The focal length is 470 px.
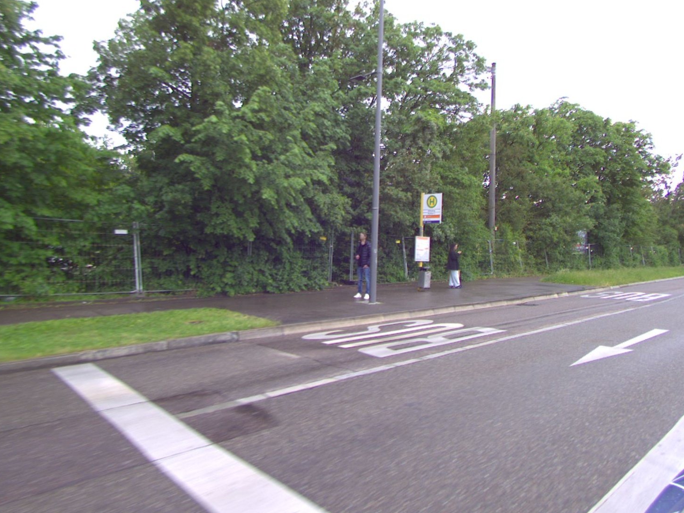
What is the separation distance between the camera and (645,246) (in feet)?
146

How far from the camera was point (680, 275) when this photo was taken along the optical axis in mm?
30974

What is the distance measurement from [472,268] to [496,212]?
6.18m

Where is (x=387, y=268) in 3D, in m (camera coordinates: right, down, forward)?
(1.82, 0.47, 19.36)

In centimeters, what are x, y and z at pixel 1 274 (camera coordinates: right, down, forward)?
(-778, 40, 1013)

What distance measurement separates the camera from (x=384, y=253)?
19447 mm

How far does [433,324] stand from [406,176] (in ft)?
31.1

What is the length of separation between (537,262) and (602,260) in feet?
33.4

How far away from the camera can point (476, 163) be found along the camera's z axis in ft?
82.3

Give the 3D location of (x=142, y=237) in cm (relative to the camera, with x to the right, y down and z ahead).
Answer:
(-556, -50, 1262)

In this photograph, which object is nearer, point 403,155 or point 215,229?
point 215,229

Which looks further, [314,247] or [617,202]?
[617,202]

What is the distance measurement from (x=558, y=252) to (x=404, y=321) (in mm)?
23069

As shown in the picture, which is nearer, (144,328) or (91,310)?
(144,328)

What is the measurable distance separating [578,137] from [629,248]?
10614 mm

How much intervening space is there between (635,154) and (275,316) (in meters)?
38.1

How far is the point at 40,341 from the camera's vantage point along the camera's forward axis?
685 centimetres

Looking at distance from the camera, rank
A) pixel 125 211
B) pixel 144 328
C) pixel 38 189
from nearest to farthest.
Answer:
pixel 144 328 < pixel 38 189 < pixel 125 211

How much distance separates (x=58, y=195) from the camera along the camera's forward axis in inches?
450

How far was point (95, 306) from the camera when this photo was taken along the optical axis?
34.1 feet

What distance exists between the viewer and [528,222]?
95.3ft

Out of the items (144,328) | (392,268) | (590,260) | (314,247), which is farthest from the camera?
(590,260)

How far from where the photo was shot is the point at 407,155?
58.5 ft
